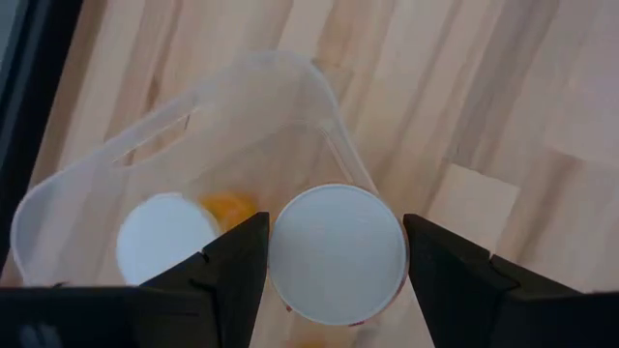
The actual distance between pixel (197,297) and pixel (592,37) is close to 22.7cm.
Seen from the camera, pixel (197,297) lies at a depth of 5.5cm.
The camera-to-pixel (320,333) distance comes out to 18.9cm.
